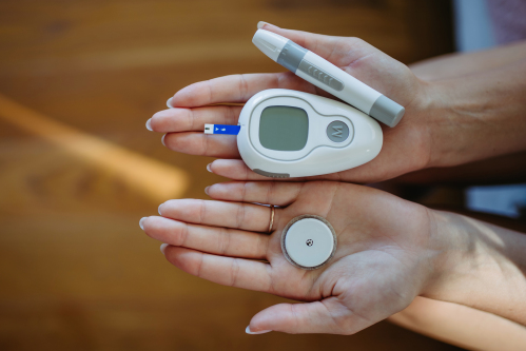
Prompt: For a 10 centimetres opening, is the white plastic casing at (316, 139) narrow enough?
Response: Yep

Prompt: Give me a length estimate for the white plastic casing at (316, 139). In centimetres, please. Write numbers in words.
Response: Nine centimetres

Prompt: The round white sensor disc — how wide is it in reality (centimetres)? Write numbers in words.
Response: Three centimetres

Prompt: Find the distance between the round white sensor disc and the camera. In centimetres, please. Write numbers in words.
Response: Twenty-eight centimetres

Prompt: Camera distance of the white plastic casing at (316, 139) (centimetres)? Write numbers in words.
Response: Twenty-eight centimetres

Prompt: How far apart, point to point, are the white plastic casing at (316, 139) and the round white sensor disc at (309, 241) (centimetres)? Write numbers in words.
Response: Six centimetres

